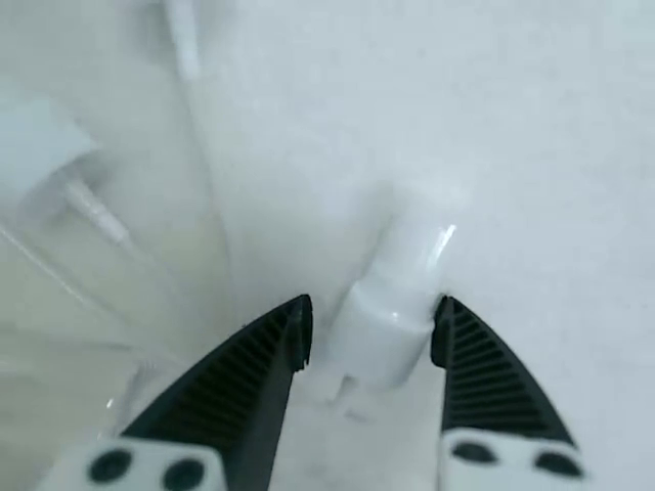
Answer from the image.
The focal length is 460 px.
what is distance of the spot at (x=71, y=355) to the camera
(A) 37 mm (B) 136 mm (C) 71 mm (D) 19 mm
B
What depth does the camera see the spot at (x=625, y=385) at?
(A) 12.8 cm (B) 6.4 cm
A
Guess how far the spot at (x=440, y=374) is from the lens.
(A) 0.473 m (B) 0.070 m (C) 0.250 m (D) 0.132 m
D
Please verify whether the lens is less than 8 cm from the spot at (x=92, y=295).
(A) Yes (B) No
B
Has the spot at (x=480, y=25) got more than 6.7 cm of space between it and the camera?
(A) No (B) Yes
B
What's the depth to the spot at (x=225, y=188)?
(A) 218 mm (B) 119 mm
B
